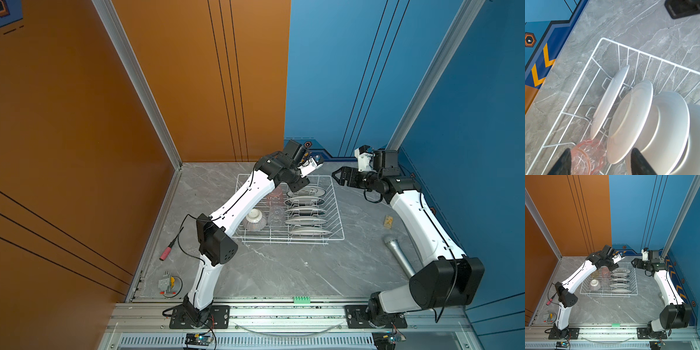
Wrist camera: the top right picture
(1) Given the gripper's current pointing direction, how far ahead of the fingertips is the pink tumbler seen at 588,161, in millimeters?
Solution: 90 mm.
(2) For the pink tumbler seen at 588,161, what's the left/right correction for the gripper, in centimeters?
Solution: Left by 2.4 cm.
